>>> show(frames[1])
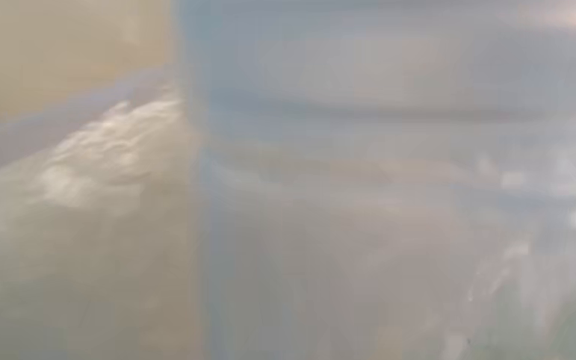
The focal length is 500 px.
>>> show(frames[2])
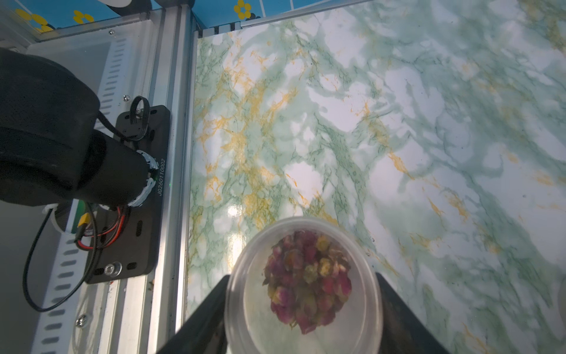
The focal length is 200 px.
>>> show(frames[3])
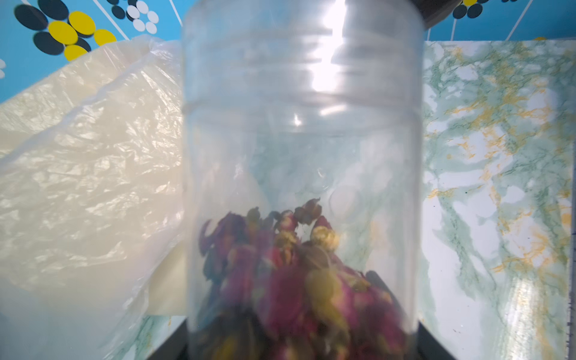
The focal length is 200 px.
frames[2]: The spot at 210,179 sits 9.3 inches from the camera.
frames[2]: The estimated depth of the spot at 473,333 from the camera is 6.7 inches.
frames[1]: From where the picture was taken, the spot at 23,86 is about 12.1 inches away.
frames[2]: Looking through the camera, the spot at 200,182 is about 9.3 inches away.
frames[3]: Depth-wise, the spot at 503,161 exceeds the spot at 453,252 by 1.8 inches.
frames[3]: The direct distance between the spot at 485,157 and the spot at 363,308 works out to 13.8 inches.
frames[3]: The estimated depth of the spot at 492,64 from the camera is 16.0 inches.
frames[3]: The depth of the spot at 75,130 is 4.2 inches.
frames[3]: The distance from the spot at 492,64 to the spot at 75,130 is 24.4 inches.
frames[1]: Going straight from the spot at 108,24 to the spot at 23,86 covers 1.8 inches.
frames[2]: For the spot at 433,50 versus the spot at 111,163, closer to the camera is the spot at 111,163.
